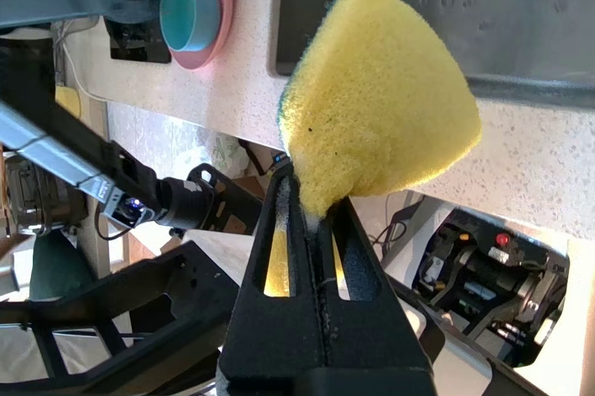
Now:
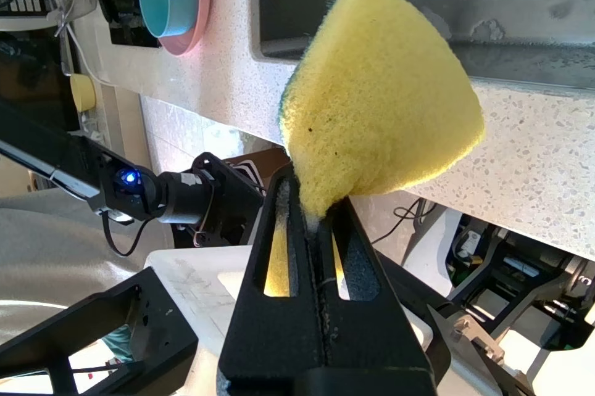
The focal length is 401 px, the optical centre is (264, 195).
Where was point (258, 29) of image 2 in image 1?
[275, 50]
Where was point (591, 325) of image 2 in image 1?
[540, 345]
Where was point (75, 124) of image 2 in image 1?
hidden
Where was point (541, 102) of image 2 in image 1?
[528, 113]
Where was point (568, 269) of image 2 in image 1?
[520, 292]
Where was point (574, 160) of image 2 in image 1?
[553, 158]
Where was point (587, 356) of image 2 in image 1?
[537, 372]
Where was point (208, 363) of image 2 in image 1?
hidden
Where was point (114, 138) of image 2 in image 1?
hidden
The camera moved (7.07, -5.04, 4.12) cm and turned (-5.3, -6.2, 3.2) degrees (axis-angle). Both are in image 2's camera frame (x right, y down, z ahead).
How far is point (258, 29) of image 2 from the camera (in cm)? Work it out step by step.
Same point in image 1: (275, 50)
Lens distortion: small
Corrected for the turn = (275, 50) rotated by (5.3, 6.2, -3.2) degrees = (310, 3)
Shift in x = 310 - 258 = 52 px
Pixels from centre = 310 - 264 = 46 px
Depth = (focal length * move right - pixels from centre * move ahead) / shift = (401 * 7.07 - 46 * 4.12) / 52 = (2835.07 - 189.52) / 52 = 2645.55 / 52 = 50.9 cm
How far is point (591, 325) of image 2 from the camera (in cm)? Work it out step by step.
Same point in image 1: (540, 345)
Lens distortion: too large to triangulate
Depth ≈ 86.7 cm
